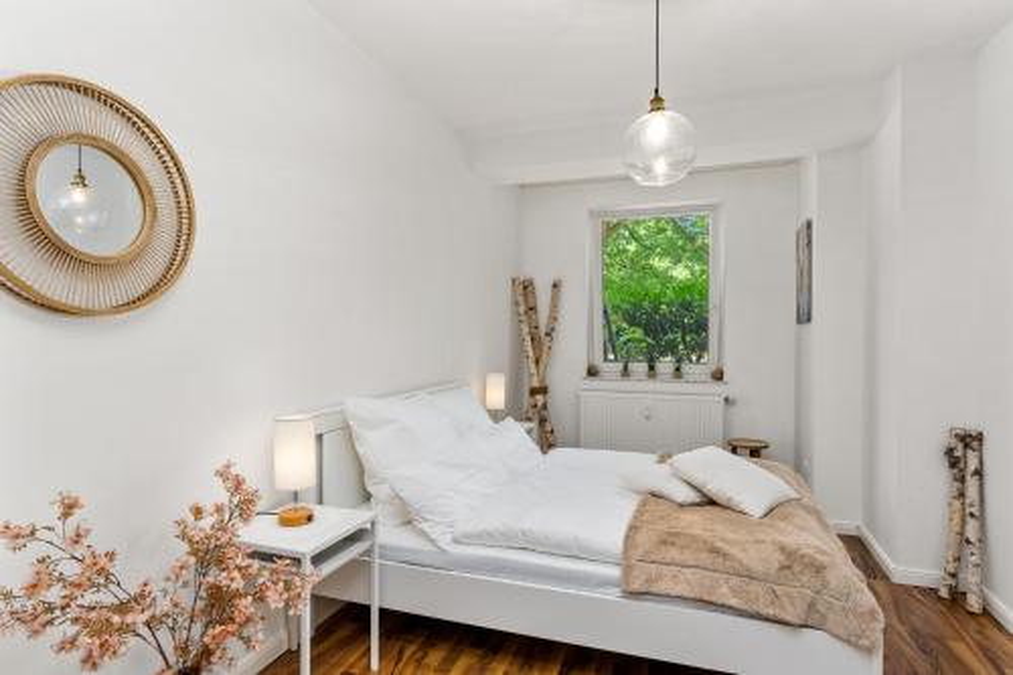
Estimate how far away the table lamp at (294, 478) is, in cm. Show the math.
Edge pixels: (293, 418), (293, 525)
Physical span ≈ 39.7 cm
Apparent span = 525 − 418 = 107 px
Focal length ≈ 560 px
Distance = focal length × physical span ÷ apparent span = 560 × 39.7 ÷ 107 = 207.8 cm
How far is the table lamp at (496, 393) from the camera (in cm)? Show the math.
Edge pixels: (495, 372), (495, 420)
Physical span ≈ 35.1 cm
Apparent span = 420 − 372 = 48 px
Distance = focal length × physical span ÷ apparent span = 560 × 35.1 ÷ 48 = 409.5 cm
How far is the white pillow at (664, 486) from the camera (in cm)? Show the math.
Edge pixels: (620, 476), (708, 500)
Physical span ≈ 40.4 cm
Apparent span = √((708 − 620)² + (500 − 476)²) = 91 px
Distance = focal length × physical span ÷ apparent span = 560 × 40.4 ÷ 91 = 248.6 cm
